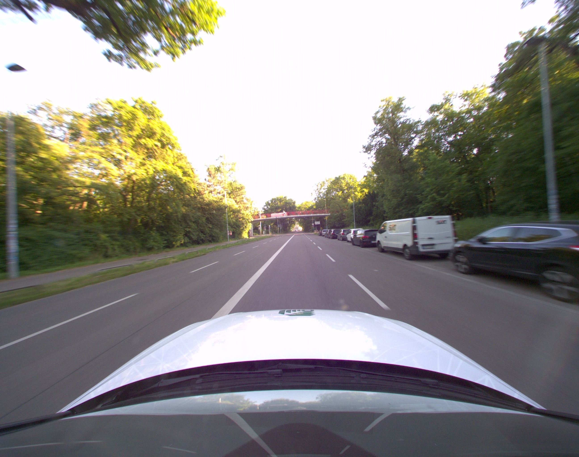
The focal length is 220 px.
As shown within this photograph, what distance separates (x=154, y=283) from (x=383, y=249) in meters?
11.9

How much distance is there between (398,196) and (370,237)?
19.4ft

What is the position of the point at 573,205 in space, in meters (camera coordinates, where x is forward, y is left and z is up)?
(13.83, -17.87, 1.34)

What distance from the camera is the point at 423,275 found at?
675 cm

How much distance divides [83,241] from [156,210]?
5101 mm

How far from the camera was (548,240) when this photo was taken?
15.1ft

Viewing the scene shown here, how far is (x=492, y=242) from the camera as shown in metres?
5.90

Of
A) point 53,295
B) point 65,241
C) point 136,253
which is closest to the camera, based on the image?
point 53,295

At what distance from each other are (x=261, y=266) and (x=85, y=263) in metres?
10.6

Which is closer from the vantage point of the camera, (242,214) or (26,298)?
(26,298)

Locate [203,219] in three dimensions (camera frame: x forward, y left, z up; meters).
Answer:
(27.69, 11.48, 1.00)

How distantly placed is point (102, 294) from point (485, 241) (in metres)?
10.9

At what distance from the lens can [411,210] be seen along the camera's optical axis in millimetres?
19489

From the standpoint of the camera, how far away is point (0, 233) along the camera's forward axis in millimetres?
9439

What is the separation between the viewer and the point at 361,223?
38069 mm

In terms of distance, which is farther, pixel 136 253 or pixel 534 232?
pixel 136 253

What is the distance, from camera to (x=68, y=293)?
6485 mm

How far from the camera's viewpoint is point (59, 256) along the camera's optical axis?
442 inches

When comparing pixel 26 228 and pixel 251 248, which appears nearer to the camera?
pixel 26 228

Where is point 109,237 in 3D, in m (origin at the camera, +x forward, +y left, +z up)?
(15.10, 12.84, -0.70)

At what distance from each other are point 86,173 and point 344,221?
1966 inches

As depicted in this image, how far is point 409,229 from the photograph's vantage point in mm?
9877

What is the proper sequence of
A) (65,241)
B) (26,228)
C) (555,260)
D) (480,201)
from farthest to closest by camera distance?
(480,201) → (65,241) → (26,228) → (555,260)
